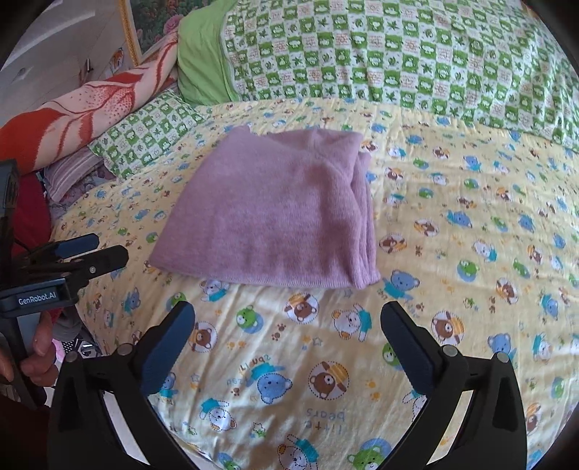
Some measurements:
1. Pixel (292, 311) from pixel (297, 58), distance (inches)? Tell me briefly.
Straight-line distance, pixel (292, 311) to pixel (297, 58): 22.0 inches.
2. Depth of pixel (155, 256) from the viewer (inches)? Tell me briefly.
Pixel (155, 256) sits 8.2 inches from the camera.
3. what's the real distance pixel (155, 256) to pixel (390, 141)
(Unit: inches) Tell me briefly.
As the crow flies, pixel (155, 256) to pixel (390, 141) is 15.6 inches.
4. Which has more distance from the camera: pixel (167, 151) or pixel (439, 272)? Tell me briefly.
Comparing pixel (167, 151) and pixel (439, 272), the more distant object is pixel (167, 151).
